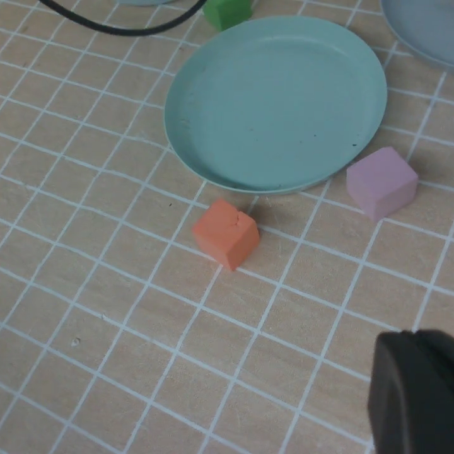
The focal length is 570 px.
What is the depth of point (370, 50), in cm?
48.3
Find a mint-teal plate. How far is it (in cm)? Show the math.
Pixel: (275, 106)
Opposite edges: (165, 105), (385, 105)
Size in the image = 385 - 165 = 220 px
Physical size ~ 18.8 cm
Depth = focal length * physical size / size in the image = 570 * 18.8 / 220 = 48.7 cm
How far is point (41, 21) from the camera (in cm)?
63.4
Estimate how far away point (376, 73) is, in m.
0.476
